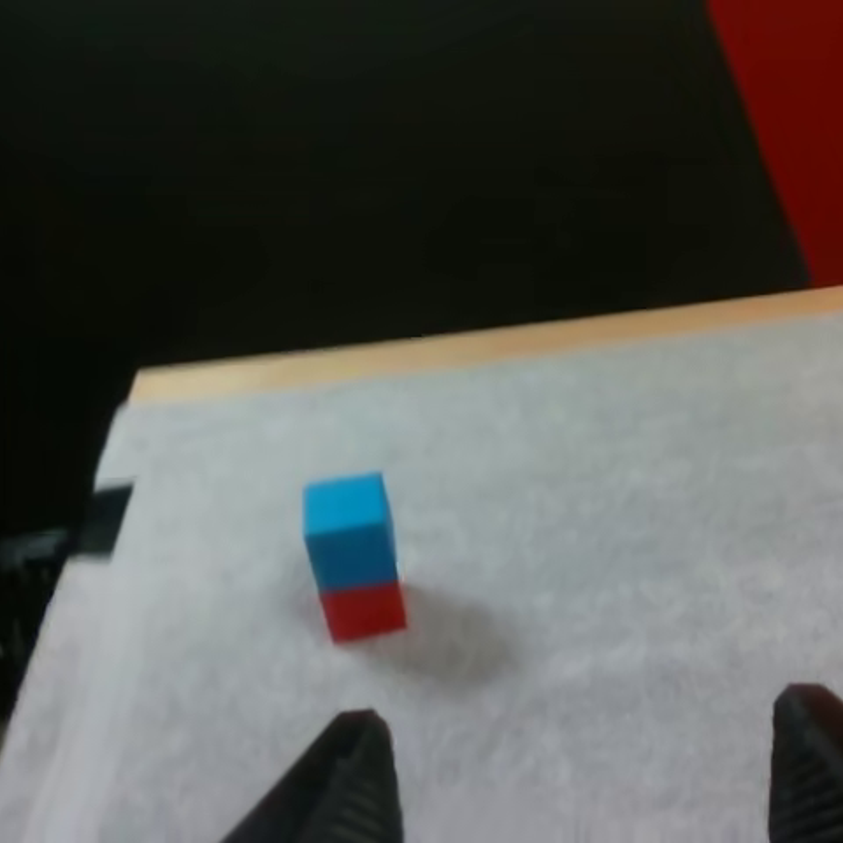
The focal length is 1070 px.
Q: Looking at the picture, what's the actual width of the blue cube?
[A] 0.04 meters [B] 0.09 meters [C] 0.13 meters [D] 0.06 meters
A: A
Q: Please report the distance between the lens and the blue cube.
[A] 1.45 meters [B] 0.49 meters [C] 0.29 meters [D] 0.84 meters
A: B
